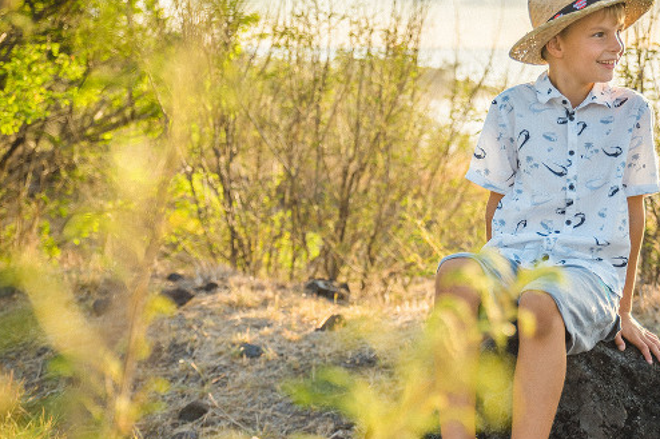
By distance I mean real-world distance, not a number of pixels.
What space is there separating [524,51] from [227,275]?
12.3 feet

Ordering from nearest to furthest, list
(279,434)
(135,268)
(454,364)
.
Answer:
(135,268), (454,364), (279,434)

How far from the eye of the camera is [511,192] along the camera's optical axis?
2706mm

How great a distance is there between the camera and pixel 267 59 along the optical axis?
21.5 ft

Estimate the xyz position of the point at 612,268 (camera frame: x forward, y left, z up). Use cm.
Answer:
(239, -100, -17)

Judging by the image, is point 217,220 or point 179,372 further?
point 217,220

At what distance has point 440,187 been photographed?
23.0 feet

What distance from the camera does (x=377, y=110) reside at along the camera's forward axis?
656 centimetres

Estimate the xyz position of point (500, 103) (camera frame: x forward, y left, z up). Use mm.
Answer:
(2746, -677, 462)

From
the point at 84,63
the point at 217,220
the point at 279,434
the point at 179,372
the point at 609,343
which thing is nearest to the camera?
the point at 609,343

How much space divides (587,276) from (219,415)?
218 cm

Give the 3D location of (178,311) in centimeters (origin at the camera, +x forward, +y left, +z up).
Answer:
(496, 105, -65)

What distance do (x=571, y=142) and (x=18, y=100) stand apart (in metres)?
4.36

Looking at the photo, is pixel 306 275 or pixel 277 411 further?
pixel 306 275

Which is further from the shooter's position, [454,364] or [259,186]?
[259,186]

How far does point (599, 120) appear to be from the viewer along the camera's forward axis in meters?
2.58

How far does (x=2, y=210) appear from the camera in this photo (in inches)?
275

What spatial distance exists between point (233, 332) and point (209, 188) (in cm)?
272

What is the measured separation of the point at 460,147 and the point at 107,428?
6080 mm

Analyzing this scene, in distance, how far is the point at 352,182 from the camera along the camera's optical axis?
6.71 metres

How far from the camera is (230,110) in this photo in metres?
6.26

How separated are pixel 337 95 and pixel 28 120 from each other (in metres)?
2.62

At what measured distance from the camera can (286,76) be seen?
260 inches
